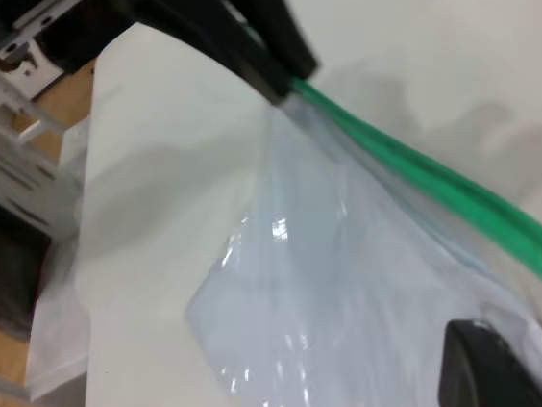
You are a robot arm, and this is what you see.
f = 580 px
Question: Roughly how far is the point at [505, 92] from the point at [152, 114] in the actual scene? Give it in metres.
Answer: about 0.332 meters

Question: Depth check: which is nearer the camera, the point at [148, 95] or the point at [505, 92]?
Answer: the point at [505, 92]

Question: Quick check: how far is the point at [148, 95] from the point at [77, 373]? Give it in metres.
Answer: about 0.744 meters

